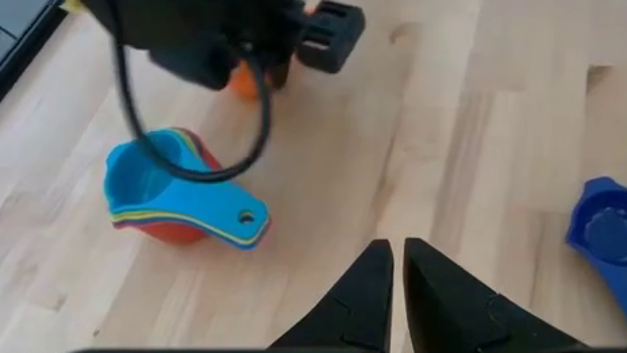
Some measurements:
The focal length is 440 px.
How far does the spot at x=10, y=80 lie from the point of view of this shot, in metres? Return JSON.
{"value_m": 0.571}
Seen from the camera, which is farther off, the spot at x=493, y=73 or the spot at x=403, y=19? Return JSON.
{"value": "spot at x=403, y=19"}
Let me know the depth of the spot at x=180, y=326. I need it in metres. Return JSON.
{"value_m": 0.333}
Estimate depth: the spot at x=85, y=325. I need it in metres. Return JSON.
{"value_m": 0.361}
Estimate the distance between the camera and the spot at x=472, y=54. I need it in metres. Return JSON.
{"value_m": 0.369}
